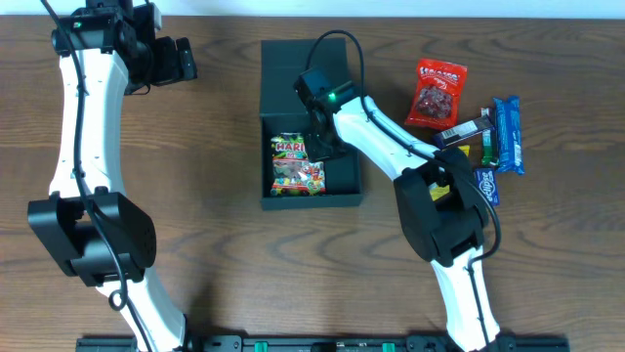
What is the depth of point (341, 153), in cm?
85.5
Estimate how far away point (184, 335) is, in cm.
68.1
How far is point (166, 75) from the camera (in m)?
0.701
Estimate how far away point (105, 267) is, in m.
0.501
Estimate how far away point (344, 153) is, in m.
0.855
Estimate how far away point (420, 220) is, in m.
0.529
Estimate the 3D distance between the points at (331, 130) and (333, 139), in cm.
6.7
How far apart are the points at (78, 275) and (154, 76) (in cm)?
32.9
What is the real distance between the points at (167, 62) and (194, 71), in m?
0.044
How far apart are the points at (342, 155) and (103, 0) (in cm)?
48.2
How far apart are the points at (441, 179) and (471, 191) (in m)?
0.043
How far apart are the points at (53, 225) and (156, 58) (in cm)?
33.1
